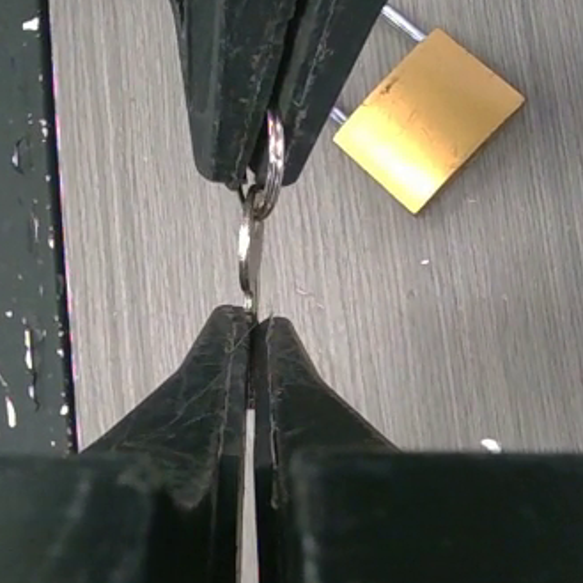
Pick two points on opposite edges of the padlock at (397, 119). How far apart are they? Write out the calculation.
Physical span ≈ 6.6 cm
Endpoints: (358, 164), (463, 46)
Span in pixels = √((463 − 358)² + (164 − 46)²) = 158 px
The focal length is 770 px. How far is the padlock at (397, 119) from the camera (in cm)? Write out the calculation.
Depth = focal length × physical span / span in pixels = 770 × 6.6 / 158 = 32.2 cm
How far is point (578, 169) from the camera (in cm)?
32.1
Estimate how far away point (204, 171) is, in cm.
13.1
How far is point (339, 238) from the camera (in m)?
0.344
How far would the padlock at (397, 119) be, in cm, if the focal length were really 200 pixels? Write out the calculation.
Depth = focal length × physical span / span in pixels = 200 × 6.6 / 158 = 8.4 cm
